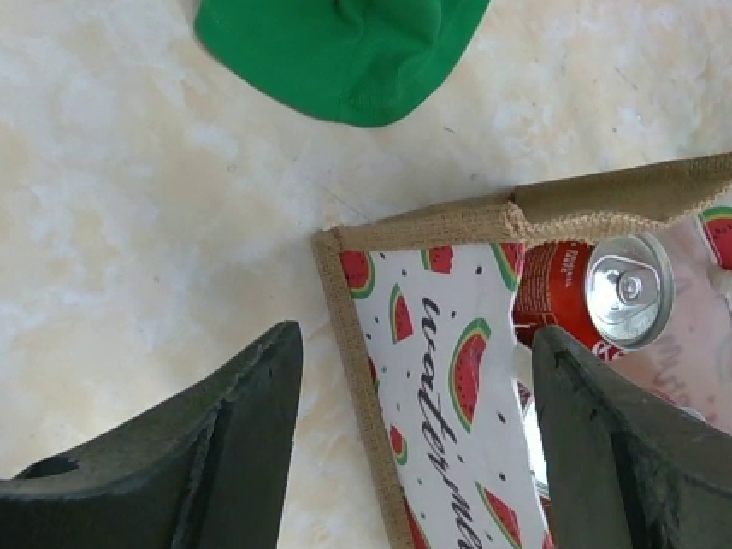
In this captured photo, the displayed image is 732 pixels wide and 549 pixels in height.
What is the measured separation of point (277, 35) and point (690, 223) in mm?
212

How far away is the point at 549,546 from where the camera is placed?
0.221m

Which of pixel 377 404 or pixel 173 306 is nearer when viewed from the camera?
pixel 173 306

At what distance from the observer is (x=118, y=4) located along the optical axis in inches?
12.12

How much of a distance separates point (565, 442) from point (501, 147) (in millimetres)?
304

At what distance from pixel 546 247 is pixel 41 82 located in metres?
0.229

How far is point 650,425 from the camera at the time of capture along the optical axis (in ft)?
0.289

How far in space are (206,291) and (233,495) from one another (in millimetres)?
230

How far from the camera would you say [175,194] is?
0.316m

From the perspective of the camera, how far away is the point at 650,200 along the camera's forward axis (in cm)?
25.2

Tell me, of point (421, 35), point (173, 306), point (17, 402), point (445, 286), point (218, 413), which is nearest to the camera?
point (218, 413)

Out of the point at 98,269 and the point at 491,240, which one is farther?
the point at 98,269

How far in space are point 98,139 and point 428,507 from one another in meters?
0.225

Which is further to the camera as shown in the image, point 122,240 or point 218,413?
point 122,240

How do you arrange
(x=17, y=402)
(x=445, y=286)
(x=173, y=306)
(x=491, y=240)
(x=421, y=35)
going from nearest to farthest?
(x=491, y=240)
(x=445, y=286)
(x=17, y=402)
(x=173, y=306)
(x=421, y=35)

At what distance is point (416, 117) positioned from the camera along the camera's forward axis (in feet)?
1.221

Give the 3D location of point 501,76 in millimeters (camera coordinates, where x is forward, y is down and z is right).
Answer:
(398, -121, 83)

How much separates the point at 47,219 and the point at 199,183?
66mm

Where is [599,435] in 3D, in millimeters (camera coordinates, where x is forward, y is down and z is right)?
(93, 23, 33)

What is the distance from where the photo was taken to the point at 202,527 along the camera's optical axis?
8.6 cm

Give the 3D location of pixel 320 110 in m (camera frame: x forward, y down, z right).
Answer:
(0.343, -0.084, -0.023)

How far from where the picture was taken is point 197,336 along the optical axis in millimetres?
318

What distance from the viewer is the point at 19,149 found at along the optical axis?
0.290m
